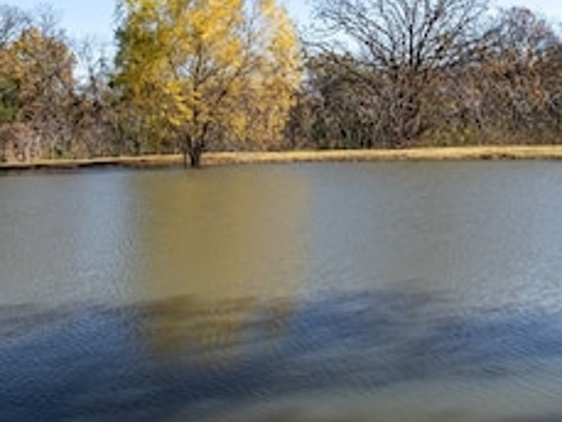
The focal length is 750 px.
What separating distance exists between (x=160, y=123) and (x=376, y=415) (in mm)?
24870

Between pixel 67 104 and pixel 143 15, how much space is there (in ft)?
40.7

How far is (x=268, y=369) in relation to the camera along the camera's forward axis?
496cm

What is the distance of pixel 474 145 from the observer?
32.5 meters

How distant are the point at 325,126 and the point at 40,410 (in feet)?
104

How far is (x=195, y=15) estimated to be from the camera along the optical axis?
27.0m

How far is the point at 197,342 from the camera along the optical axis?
5.61 metres

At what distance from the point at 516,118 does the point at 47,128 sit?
21.0 metres

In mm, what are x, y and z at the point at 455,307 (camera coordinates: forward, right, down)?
(6489, 1454, 833)

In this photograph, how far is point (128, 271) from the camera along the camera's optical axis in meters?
8.28

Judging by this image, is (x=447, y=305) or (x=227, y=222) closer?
(x=447, y=305)

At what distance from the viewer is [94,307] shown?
665cm

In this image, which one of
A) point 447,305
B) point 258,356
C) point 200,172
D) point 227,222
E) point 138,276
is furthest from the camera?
point 200,172

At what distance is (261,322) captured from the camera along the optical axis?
6.11 m

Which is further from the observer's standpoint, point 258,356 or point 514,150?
point 514,150

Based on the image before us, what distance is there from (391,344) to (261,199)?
33.1 feet

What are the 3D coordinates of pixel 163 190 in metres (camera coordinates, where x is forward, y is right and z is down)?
(18.08, -2.91, -0.49)

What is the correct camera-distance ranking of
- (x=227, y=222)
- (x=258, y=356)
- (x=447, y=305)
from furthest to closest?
(x=227, y=222) > (x=447, y=305) > (x=258, y=356)

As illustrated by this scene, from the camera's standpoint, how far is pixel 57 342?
5605mm

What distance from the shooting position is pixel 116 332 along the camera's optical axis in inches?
232

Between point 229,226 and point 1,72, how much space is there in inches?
1209

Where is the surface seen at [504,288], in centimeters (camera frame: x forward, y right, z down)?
(723, 206, 74)

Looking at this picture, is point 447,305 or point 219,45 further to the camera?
point 219,45
